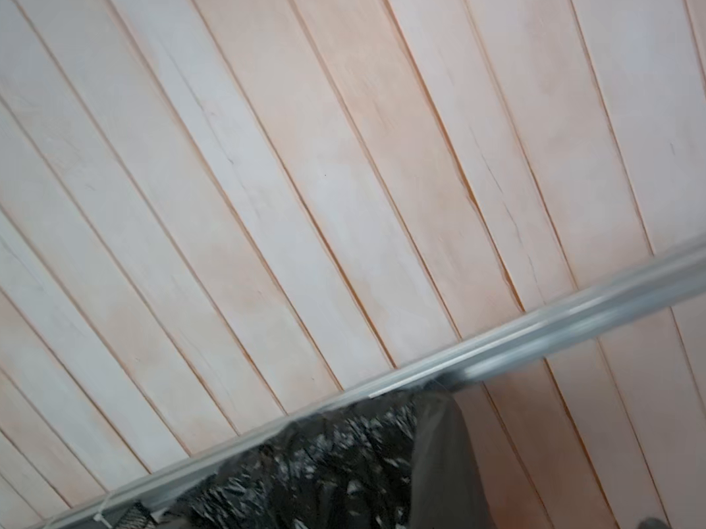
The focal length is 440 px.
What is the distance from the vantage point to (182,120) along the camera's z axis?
423 mm

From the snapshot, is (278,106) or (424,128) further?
(278,106)

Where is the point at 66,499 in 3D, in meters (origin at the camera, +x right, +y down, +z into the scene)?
(-0.369, 0.292, 0.617)

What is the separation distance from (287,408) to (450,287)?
0.744ft

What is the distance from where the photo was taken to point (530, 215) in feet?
1.201

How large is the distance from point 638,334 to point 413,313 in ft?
0.698

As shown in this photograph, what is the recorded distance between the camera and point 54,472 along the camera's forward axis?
0.604 metres

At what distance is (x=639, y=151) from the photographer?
0.326 m

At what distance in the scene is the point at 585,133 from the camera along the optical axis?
0.334 m

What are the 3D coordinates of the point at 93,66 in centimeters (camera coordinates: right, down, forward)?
(-22.0, -15.9, 42.8)

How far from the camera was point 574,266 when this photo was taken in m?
0.369

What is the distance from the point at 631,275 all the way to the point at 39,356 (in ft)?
2.050

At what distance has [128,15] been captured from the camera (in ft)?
1.328

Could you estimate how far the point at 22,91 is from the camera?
452mm

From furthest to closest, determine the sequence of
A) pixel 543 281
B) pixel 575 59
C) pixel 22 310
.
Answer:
pixel 22 310 > pixel 543 281 > pixel 575 59

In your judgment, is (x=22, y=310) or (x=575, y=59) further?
(x=22, y=310)

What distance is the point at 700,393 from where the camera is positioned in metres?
0.376

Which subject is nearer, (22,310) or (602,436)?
(602,436)

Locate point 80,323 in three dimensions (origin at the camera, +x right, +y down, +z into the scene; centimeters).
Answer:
(-29.0, 6.2, 52.2)

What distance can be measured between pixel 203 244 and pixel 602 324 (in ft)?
1.227

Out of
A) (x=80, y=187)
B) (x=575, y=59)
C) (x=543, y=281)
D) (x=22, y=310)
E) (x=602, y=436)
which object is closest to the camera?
(x=575, y=59)

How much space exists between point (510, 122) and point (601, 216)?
10.8cm

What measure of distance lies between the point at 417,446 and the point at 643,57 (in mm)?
309
